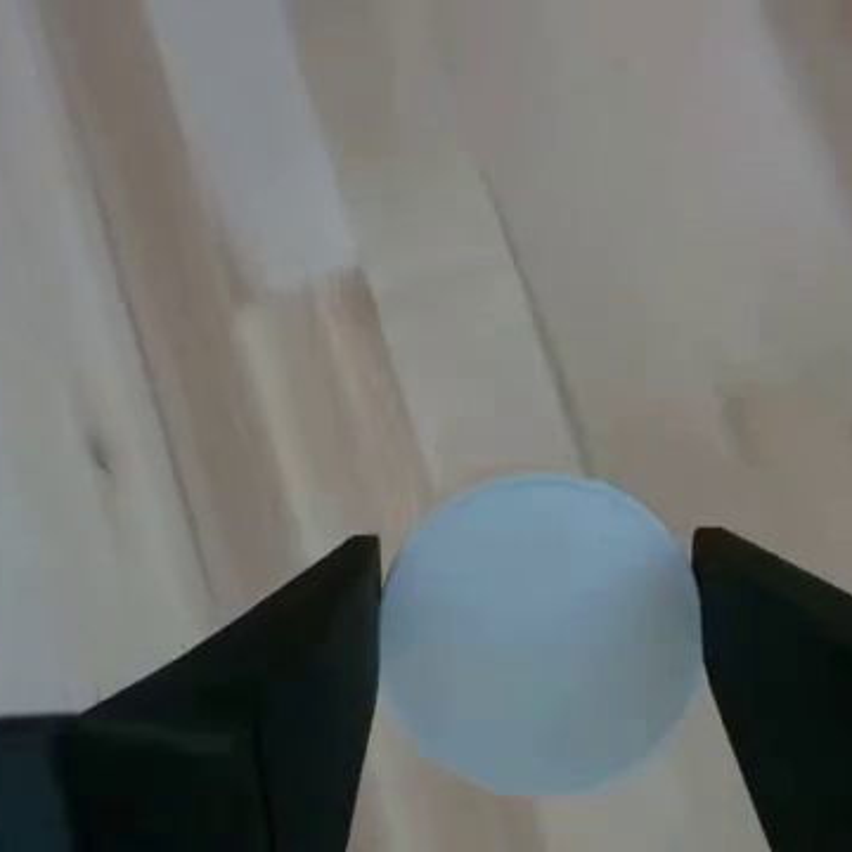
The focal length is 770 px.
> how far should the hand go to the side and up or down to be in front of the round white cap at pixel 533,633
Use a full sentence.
The in-plane displacement between the gripper axis and the round white cap at pixel 533,633 amounts to 0.1 centimeters to the left and 0.4 centimeters down.
